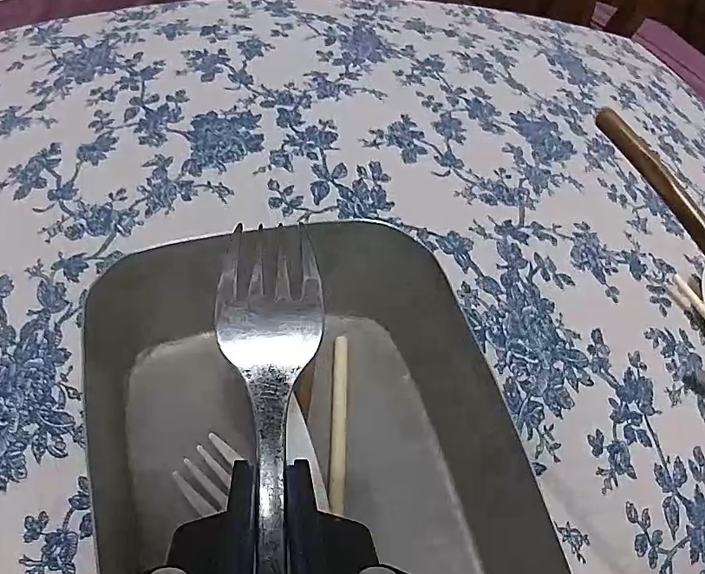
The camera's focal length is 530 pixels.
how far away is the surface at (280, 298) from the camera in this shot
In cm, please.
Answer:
15.3
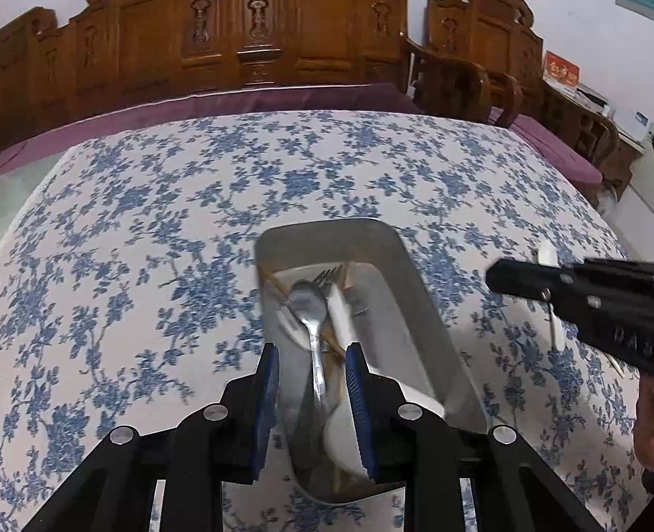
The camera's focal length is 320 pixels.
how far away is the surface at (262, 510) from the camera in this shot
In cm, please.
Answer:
15.9
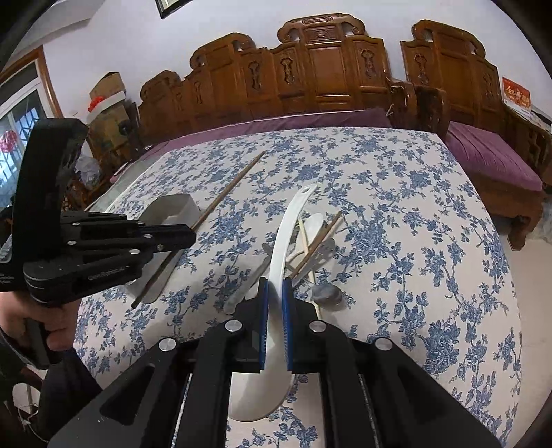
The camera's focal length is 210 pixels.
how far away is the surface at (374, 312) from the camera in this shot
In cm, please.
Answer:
20.5
